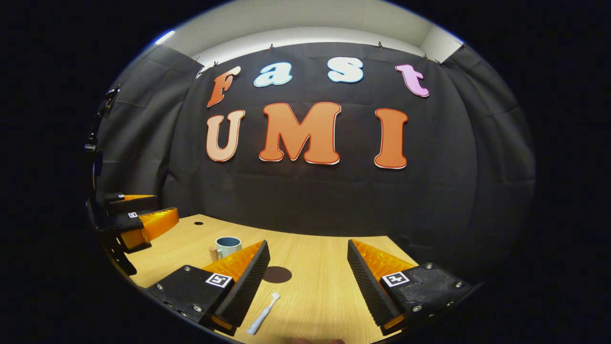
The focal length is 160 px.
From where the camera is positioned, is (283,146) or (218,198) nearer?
(283,146)

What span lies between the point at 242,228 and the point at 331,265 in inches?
18.83

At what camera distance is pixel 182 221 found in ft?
1.923

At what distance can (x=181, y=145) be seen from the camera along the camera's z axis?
767 millimetres

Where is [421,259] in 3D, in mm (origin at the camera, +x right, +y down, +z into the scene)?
(615, 510, 537)

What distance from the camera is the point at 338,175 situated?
0.620 meters

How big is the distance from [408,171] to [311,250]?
1.758ft

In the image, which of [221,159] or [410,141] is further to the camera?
[221,159]

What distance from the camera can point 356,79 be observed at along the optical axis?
56.5 centimetres

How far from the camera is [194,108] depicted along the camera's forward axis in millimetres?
760

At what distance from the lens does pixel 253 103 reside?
2.204ft

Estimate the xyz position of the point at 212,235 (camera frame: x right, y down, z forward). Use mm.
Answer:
(-408, 288, 524)

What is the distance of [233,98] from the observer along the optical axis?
2.303 ft

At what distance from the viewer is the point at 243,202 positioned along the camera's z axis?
72.9 centimetres

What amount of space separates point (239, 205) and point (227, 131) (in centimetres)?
45.6

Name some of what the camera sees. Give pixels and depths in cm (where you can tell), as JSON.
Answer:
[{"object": "blue-lined cup", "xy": [227, 246]}, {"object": "wooden desktop", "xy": [324, 291], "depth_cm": 27.0}]

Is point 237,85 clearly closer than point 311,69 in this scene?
No

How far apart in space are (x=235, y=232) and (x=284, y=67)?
3.237 ft
